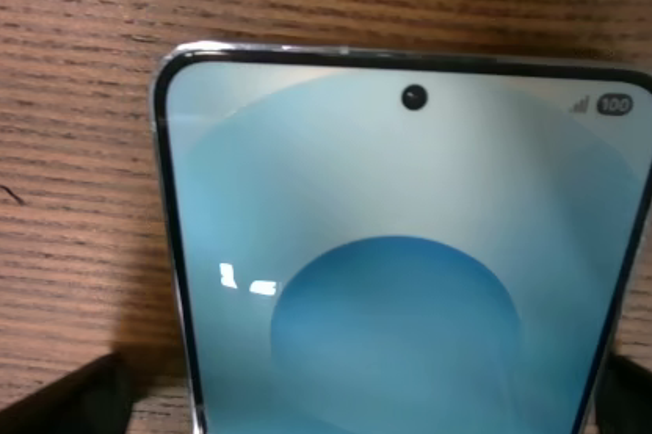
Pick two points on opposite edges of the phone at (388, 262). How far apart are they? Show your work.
Physical size ≈ 7.2 cm
Opposite edges: (173, 262), (632, 262)
Size in the image = 632 − 173 = 459 px
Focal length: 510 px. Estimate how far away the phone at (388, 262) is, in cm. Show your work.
Distance from the camera = focal length × physical size ÷ size in the image = 510 × 7.2 ÷ 459 = 8.0 cm
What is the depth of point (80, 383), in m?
0.079
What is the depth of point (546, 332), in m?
0.084
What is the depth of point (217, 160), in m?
0.072
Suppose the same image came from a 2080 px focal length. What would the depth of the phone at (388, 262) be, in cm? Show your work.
Distance from the camera = focal length × physical size ÷ size in the image = 2080 × 7.2 ÷ 459 = 32.6 cm
